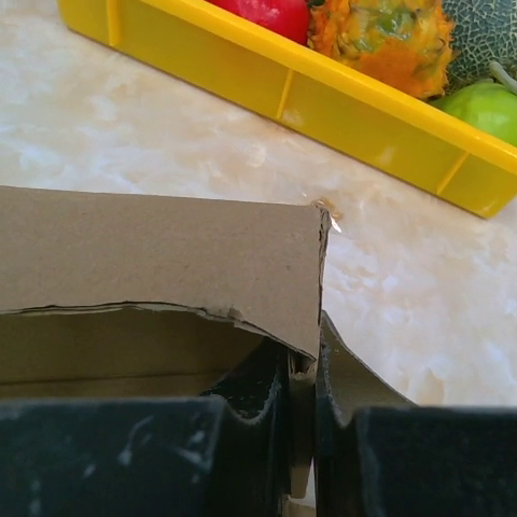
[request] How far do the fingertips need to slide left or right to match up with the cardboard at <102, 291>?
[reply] 4.5 cm to the left.
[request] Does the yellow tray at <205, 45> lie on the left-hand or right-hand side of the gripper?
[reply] Left.
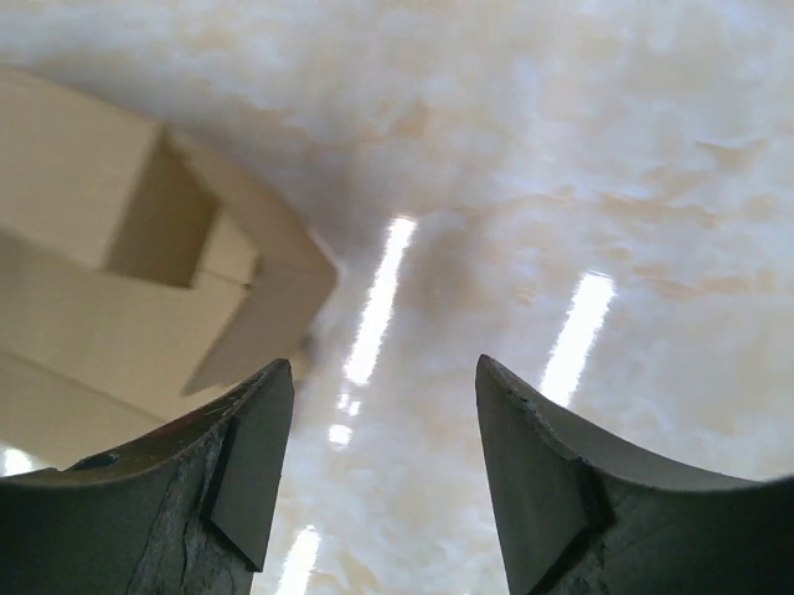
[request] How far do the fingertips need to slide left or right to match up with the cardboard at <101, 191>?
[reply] 8.8 cm to the left.
